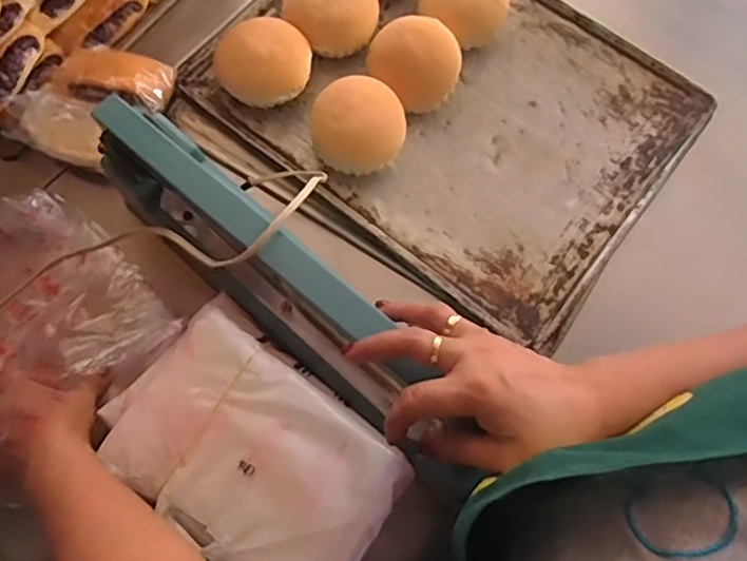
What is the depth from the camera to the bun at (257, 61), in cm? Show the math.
Opposite edges: (213, 61), (311, 61)
Real span parallel to the image plane ~ 9.7 cm
Span in pixels = 311 - 213 = 98 px
Focal length ~ 620 px
Distance = focal length * real span / span in pixels = 620 * 9.7 / 98 = 61.4 cm
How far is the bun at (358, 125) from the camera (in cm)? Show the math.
Opposite edges: (358, 75), (358, 175)
Real span parallel to the image plane ~ 9.7 cm
Span in pixels = 175 - 75 = 100 px
Distance = focal length * real span / span in pixels = 620 * 9.7 / 100 = 60.1 cm
